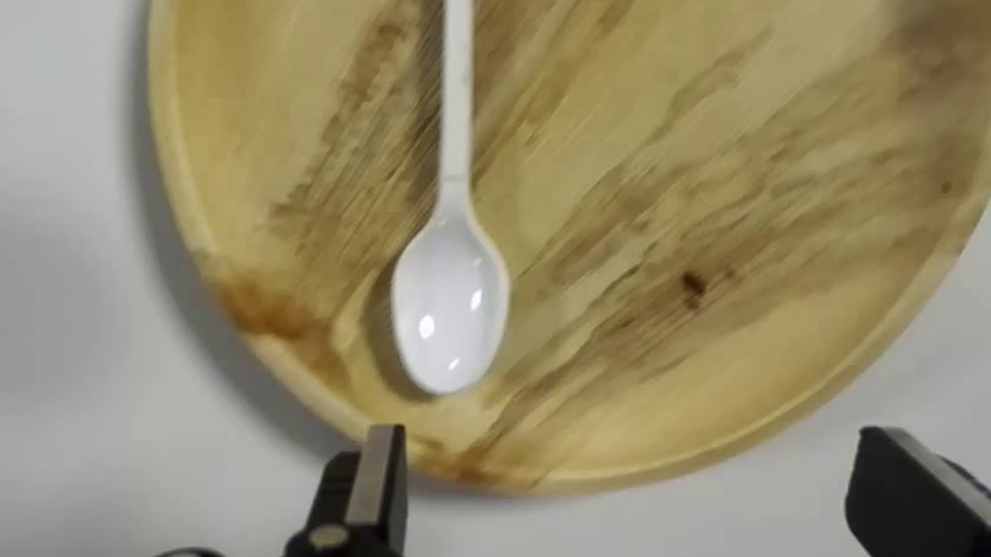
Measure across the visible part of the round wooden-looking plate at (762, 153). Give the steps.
True size ≈ 24.9 cm
Edge pixels: (172, 211), (983, 211)
Apparent size = 983 − 172 = 811 px
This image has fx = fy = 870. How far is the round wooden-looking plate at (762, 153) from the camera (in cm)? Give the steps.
Depth = focal length × true size ÷ apparent size = 870 × 24.9 ÷ 811 = 26.7 cm
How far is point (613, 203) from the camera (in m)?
0.290
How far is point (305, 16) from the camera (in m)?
0.276
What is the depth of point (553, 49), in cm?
27.6
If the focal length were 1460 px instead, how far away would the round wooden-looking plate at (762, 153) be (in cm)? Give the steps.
Depth = focal length × true size ÷ apparent size = 1460 × 24.9 ÷ 811 = 44.8 cm
